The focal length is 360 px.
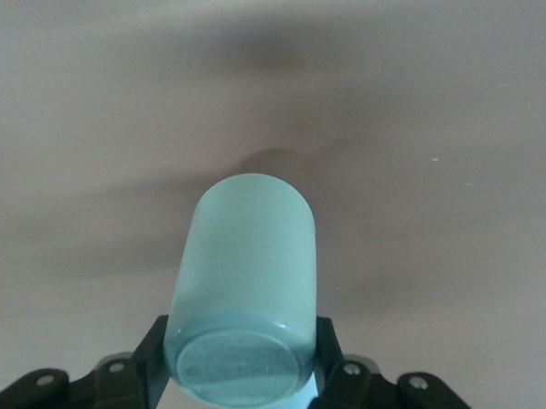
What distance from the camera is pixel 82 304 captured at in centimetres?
30.2

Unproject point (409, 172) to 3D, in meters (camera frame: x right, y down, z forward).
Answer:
(0.091, -0.022, 0.236)

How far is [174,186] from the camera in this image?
0.800 ft

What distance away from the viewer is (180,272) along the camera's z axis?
0.504 ft

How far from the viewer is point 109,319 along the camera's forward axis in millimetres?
311

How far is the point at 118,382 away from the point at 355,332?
0.814 ft

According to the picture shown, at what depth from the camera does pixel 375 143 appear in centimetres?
22.6

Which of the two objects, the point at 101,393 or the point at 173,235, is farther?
the point at 173,235

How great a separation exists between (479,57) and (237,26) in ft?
0.452

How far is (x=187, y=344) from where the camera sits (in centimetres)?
12.2

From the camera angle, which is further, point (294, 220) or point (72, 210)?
point (72, 210)

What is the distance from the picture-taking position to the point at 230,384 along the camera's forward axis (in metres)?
0.131

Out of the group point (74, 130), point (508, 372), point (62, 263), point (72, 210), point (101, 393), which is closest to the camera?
point (101, 393)

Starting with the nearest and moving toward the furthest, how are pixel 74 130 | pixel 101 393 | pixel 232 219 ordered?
pixel 101 393, pixel 232 219, pixel 74 130

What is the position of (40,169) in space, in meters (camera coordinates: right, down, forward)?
(-0.159, -0.024, 0.239)

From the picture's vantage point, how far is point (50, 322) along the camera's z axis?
315mm

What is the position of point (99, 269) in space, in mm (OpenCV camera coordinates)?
(-140, 53, 282)

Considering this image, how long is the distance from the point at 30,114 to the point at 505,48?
285 millimetres

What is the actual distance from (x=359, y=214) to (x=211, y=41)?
148mm

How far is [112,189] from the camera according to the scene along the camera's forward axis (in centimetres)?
24.6

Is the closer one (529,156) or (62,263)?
(529,156)

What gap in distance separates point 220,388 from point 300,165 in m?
0.145

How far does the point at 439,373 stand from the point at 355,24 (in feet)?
1.064
